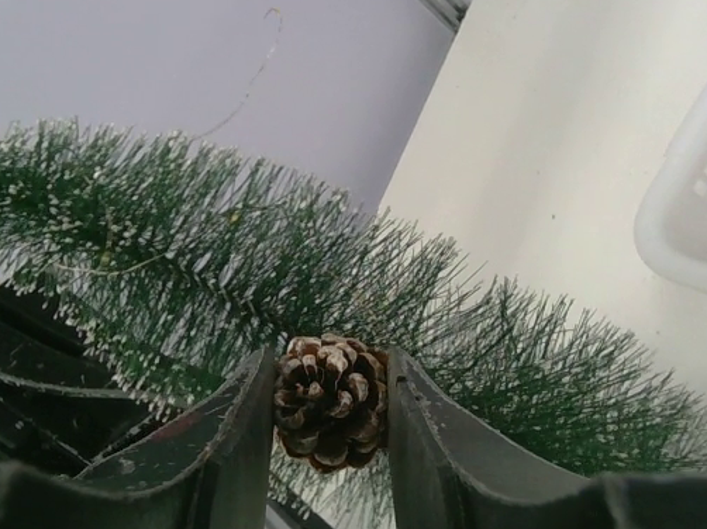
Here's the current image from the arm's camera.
**Let me know the depth of the pinecone at (330, 408). (in centimeters) A rough figure will do. Say it as you would aloud.**
Fourteen centimetres

**Calculate the distance from the pinecone at (330, 408) to the surface at (492, 270). (in centimeters) A rough figure will do. Say it as you would aloud.**
Forty centimetres

**how much behind the surface at (52, 322) is the surface at (492, 270)
(in centimeters) A rough figure will do. Say it as you would aloud.**
Twenty-eight centimetres

**Which of the surface at (272, 374) and the surface at (261, 3) is the camera farther from?**
The surface at (261, 3)

